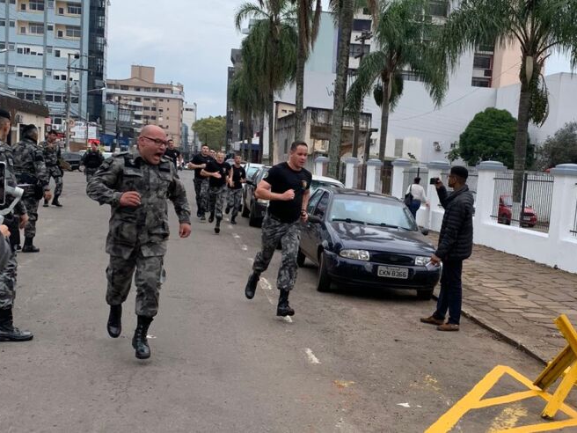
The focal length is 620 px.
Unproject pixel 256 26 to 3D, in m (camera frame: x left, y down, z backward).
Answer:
(1.77, -10.46, -34.36)

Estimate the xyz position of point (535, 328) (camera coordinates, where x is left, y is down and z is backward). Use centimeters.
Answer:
(-303, 138, -762)

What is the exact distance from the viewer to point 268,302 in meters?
7.91

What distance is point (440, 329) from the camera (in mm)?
7255

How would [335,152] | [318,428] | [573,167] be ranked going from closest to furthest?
[318,428] → [573,167] → [335,152]

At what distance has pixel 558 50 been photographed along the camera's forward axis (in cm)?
1656

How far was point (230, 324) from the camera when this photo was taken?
669cm

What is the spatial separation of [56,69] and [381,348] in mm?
78399

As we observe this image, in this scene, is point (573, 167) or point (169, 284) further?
point (573, 167)

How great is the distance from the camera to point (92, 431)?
12.7 feet

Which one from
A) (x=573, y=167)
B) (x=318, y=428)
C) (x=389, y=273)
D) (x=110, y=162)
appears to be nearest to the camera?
(x=318, y=428)

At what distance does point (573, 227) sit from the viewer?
40.4 ft

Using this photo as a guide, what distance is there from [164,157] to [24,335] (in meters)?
2.03

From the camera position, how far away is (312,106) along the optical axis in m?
66.0

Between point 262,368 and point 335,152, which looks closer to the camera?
point 262,368

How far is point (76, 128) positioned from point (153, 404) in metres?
67.5

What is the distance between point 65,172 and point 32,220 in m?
38.6

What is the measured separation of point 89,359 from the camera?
520 centimetres

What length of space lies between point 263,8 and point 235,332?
94.4ft

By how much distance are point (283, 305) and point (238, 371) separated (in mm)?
1919

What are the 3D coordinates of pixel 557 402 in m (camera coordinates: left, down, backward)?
(-2.06, 1.42, -4.75)

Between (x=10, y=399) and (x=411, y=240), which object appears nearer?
(x=10, y=399)

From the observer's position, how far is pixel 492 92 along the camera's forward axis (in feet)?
211
